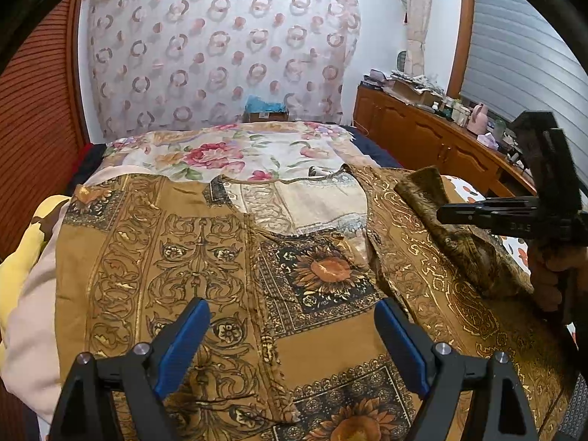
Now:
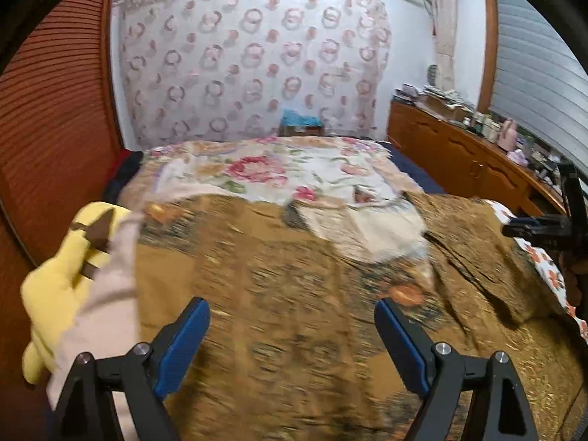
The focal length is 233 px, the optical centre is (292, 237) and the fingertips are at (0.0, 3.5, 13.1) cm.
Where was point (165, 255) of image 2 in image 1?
[82, 233]
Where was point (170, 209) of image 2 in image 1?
[95, 191]
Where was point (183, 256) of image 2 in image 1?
[97, 233]
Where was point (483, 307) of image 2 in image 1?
[433, 286]
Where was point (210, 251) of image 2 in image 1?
[123, 227]
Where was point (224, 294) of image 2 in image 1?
[131, 268]
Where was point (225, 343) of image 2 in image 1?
[125, 316]
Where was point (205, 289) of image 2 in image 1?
[113, 263]
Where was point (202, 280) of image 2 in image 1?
[111, 255]
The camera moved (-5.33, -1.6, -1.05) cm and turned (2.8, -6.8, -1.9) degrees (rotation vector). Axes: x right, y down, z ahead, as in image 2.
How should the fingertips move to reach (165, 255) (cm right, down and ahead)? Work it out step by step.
Match in image 1: (82, 233)
Lens distortion: too large to triangulate
Estimated depth ~ 16.7 cm
Right of the camera ~ -10.2 cm
Down from the camera ~ 1.5 cm
From the fingertips = (right, down, depth) - fingertips = (-10.2, 1.5, 16.7) - (0.0, 3.5, 13.1) = (-10.2, -2.0, 3.6) cm
Between the fingers? no
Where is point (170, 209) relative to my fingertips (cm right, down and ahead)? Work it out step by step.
Match in image 1: (95, 191)
Lens distortion: too large to triangulate
Estimated depth ~ 19.5 cm
Right of the camera ~ -11.4 cm
Down from the camera ~ -2.6 cm
From the fingertips = (right, down, depth) - fingertips = (-11.4, -2.6, 19.5) - (0.0, 3.5, 13.1) = (-11.4, -6.1, 6.4) cm
Between the fingers? no
